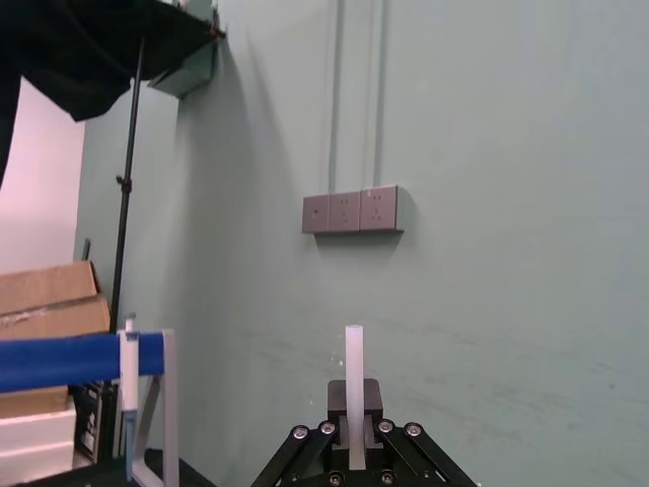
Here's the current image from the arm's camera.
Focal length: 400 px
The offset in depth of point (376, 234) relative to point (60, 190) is -1.40m.
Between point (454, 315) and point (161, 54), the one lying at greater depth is point (161, 54).
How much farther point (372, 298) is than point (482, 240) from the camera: 0.15m.
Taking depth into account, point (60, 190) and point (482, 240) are 2.38m apart.
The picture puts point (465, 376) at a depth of 0.69m.
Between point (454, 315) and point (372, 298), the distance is 0.18m.
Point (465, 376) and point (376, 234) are 0.32m apart.
